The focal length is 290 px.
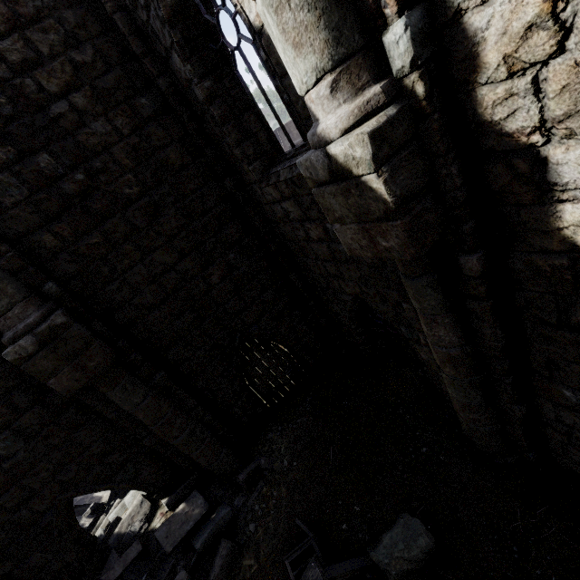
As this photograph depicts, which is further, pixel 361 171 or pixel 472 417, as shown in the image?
pixel 472 417

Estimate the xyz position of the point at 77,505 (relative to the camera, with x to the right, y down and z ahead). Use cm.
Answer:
(-731, 740, 997)

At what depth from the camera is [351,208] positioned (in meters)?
2.82

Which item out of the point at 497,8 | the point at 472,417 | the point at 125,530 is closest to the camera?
the point at 497,8

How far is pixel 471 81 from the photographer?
2.04m

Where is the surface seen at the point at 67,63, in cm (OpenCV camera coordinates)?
(-374, -380, 488)

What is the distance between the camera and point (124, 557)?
6164mm

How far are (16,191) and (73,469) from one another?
5621 millimetres

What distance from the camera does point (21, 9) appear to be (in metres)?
4.50

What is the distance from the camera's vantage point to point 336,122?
235 cm

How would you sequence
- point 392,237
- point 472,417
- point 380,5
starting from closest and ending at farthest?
1. point 380,5
2. point 392,237
3. point 472,417

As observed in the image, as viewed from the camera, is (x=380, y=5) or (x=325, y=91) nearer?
(x=380, y=5)

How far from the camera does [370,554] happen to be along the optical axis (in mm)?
4613

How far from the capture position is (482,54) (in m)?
1.90

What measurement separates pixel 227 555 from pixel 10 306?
6.10 metres

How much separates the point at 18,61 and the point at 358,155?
5.96m

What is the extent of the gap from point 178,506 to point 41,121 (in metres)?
8.41

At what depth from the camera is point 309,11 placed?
6.59ft

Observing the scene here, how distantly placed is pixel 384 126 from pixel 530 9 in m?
0.91

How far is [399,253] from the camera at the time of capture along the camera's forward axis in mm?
2768

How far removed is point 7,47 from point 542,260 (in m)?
7.74

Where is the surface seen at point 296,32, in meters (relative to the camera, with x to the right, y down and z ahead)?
(0.05, -1.90, 2.13)

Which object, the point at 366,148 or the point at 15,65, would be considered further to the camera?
the point at 15,65
